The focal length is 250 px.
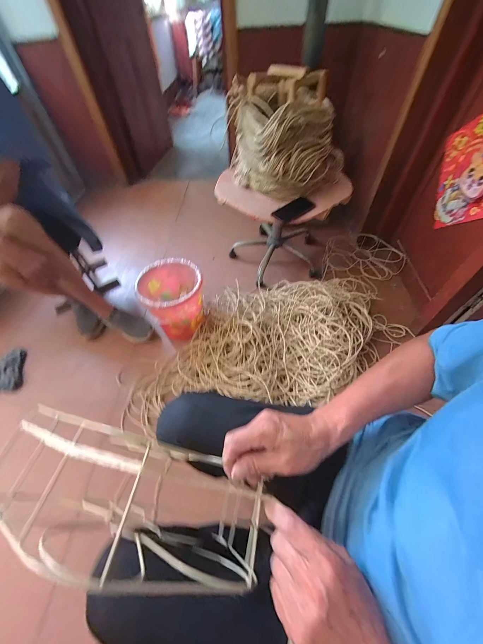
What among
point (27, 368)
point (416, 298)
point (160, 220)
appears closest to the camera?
point (27, 368)

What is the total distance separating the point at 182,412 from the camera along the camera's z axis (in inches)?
15.86

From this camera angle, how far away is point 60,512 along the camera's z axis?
13.77 inches

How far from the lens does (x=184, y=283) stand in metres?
1.026

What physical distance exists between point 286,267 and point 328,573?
3.780 feet

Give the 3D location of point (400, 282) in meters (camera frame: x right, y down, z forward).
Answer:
(0.757, -0.186, 1.171)

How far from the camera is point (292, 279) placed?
4.203ft

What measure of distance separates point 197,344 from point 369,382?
736 mm

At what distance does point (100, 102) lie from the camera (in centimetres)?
137.8

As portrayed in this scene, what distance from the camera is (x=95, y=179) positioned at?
68.05 inches

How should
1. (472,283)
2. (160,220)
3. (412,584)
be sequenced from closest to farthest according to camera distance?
(412,584), (472,283), (160,220)

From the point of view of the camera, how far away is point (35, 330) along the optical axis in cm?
109.3

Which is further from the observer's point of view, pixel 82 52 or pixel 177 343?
pixel 82 52

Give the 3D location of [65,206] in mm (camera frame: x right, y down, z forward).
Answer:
(-655, -429, 912)

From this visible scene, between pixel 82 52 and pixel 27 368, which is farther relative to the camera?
pixel 82 52

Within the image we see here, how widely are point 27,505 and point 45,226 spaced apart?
35.15 inches

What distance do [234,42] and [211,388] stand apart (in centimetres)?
157.8

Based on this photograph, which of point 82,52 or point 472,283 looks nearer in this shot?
point 472,283

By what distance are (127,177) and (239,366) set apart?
1.678 m

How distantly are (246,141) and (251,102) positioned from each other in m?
0.101

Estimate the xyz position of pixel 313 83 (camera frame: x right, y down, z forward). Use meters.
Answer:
(0.227, -0.753, 0.776)

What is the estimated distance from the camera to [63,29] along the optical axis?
1128mm

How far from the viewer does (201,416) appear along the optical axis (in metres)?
0.399
